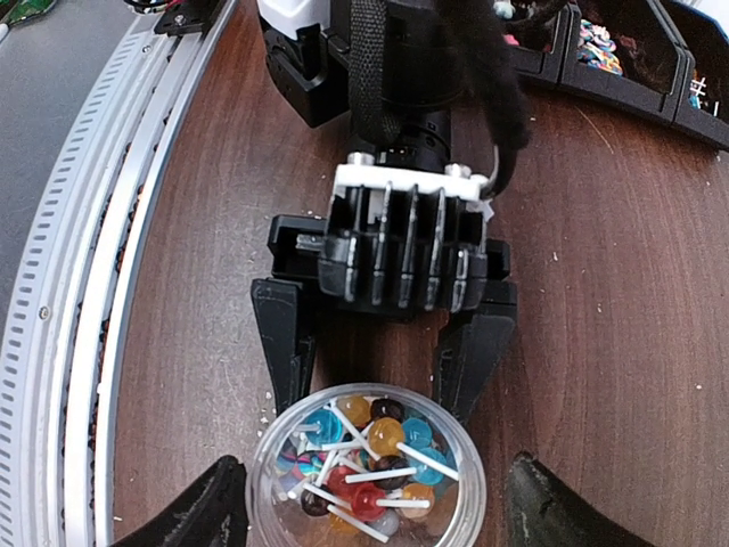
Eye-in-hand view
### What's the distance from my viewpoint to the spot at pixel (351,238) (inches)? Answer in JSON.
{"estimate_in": 4.4}

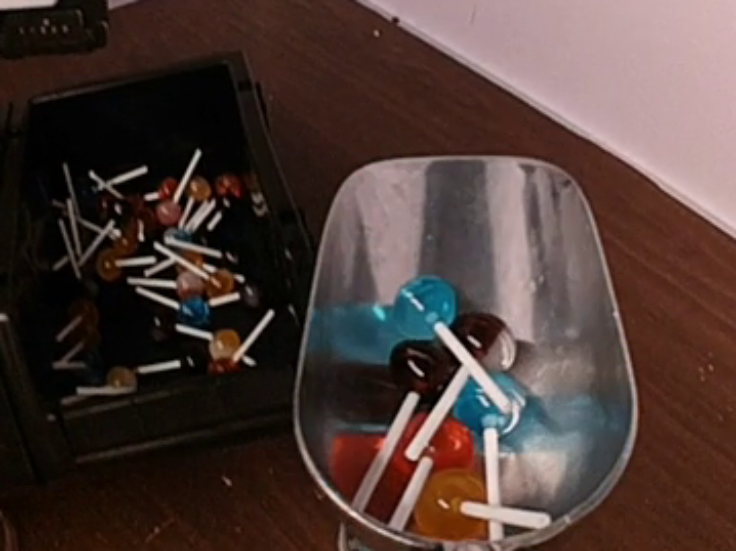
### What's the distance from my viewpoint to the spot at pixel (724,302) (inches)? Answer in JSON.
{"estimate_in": 18.2}

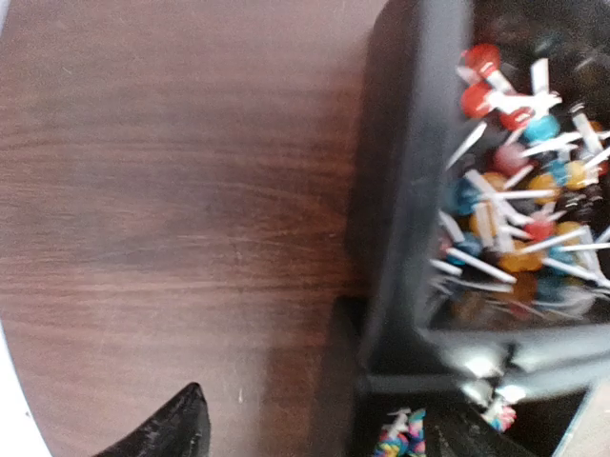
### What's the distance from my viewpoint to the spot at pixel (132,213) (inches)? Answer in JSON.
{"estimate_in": 4.9}

